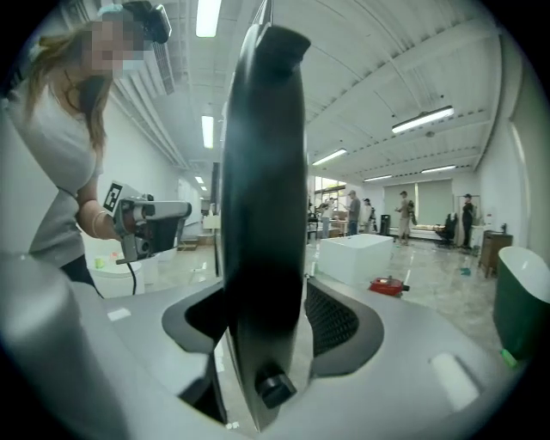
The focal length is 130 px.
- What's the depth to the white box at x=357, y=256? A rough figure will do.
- 146 centimeters.
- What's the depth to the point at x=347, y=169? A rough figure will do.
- 438 centimeters.
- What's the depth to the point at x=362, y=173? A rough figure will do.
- 447 centimeters.
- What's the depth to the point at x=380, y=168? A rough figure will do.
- 380 centimeters.
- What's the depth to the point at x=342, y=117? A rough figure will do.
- 185 centimeters.
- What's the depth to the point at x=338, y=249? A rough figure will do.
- 177 centimeters.
